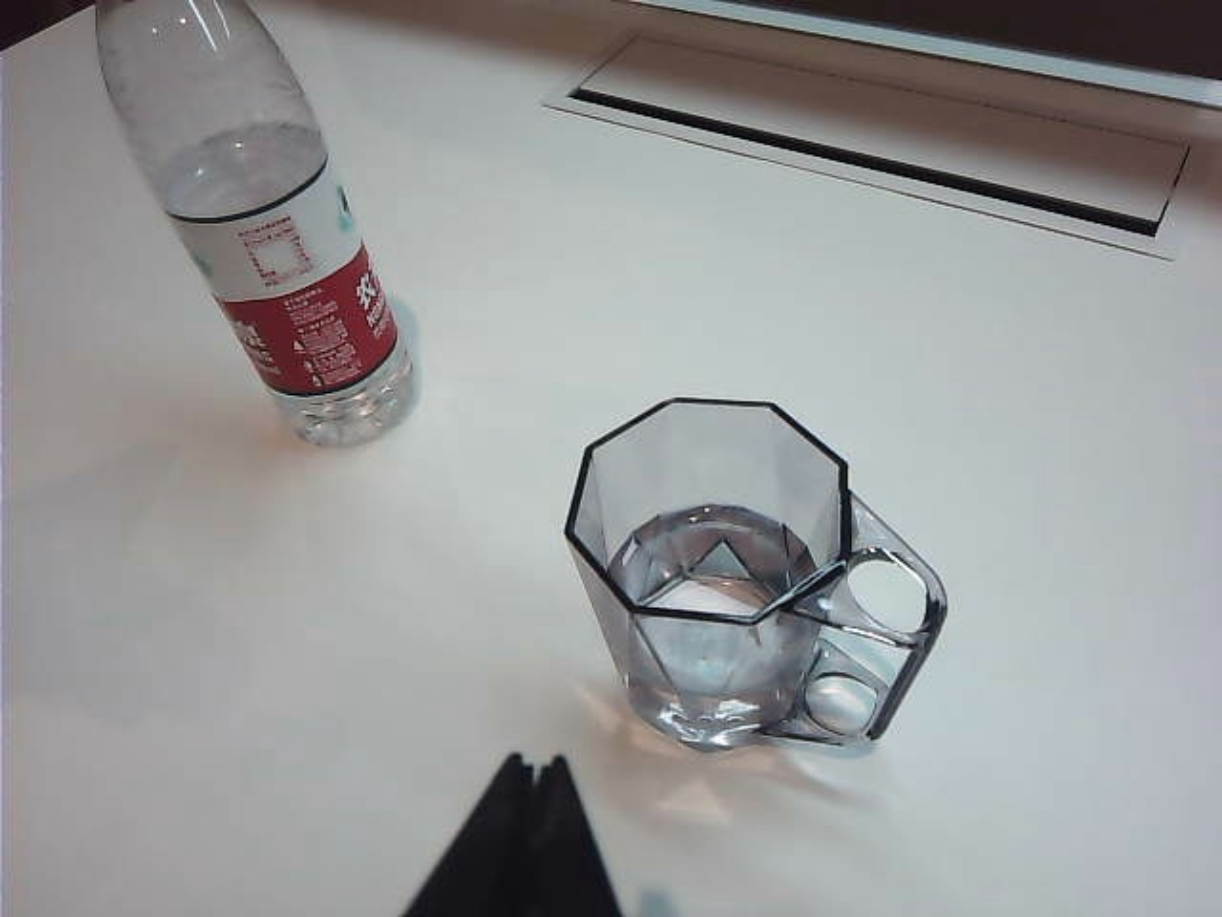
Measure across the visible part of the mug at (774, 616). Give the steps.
Physical size ≈ 12.1 cm
Opposite edges: (689, 398), (824, 743)
Apparent size = √((824 - 689)² + (743 - 398)²) = 370 px
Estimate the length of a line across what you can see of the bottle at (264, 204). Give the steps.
Physical size ≈ 6.0 cm
Opposite edges: (184, 244), (333, 170)
Apparent size = √((333 - 184)² + (244 - 170)²) = 166 px
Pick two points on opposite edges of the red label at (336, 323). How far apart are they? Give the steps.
Physical size ≈ 6.0 cm
Opposite edges: (249, 356), (387, 304)
Apparent size = √((387 - 249)² + (356 - 304)²) = 147 px
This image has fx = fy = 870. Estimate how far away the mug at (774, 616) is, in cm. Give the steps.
Distance = focal length · physical size / apparent size = 870 · 12.1 / 370 = 28.5 cm
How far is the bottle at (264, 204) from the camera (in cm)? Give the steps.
Distance = focal length · physical size / apparent size = 870 · 6.0 / 166 = 31.4 cm
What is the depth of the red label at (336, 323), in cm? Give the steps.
Distance = focal length · physical size / apparent size = 870 · 6.0 / 147 = 35.5 cm
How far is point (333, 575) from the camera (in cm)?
35.9
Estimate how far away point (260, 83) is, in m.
0.299
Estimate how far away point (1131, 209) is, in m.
0.465
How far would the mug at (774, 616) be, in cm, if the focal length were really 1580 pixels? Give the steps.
Distance = focal length · physical size / apparent size = 1580 · 12.1 / 370 = 51.7 cm
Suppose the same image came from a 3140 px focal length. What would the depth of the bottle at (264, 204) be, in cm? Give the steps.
Distance = focal length · physical size / apparent size = 3140 · 6.0 / 166 = 113.5 cm
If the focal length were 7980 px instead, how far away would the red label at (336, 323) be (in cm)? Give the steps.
Distance = focal length · physical size / apparent size = 7980 · 6.0 / 147 = 325.7 cm
